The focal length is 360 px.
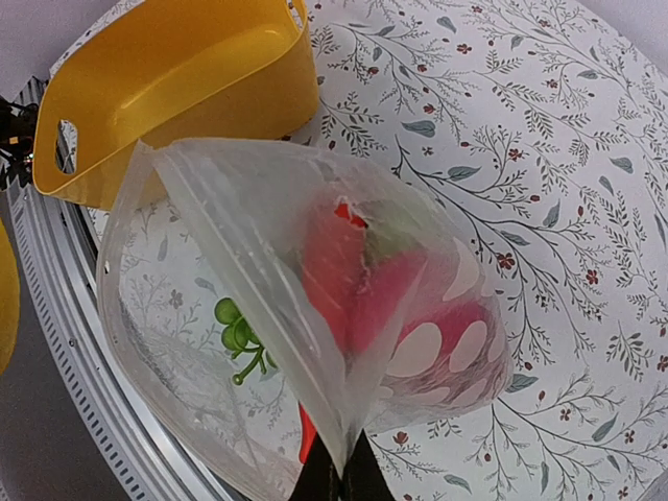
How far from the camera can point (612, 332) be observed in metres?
0.253

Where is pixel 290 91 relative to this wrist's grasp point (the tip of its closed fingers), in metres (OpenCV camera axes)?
(-0.039, -0.184, 0.185)

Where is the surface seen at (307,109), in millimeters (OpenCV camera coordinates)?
(-27, -132, 320)

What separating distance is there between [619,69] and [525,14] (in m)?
0.139

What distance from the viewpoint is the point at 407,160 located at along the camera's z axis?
0.322 metres

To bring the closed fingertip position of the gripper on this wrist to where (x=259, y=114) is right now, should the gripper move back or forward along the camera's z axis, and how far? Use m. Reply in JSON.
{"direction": "forward", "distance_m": 0.190}

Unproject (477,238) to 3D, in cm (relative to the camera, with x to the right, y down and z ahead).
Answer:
(12.4, -0.9, 29.5)

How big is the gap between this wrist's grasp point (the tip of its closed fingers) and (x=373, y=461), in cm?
2.6

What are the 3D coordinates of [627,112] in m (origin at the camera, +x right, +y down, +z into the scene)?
(0.336, -0.156, 0.292)

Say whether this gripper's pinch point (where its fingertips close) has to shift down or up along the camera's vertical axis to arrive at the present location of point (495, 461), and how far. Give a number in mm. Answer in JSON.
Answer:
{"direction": "down", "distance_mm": 133}

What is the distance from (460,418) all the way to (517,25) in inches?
17.26

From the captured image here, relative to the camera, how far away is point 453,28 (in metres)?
0.350

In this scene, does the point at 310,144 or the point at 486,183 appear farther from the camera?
the point at 310,144

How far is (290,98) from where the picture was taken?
28.7 cm

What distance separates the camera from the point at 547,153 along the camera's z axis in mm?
299

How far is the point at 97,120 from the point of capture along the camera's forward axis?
0.370 metres

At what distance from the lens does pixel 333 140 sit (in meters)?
0.340

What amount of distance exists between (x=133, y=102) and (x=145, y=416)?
1.280ft

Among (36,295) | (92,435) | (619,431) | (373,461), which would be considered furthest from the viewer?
(36,295)

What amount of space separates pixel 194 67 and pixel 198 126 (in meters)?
0.199

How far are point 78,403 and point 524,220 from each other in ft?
1.732

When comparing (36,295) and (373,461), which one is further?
(36,295)

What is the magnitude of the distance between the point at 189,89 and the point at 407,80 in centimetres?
26.0

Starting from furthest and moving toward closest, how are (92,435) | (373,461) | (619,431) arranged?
(92,435) → (619,431) → (373,461)

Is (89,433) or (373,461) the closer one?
(373,461)

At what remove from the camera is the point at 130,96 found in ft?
1.295

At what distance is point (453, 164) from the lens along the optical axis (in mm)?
314
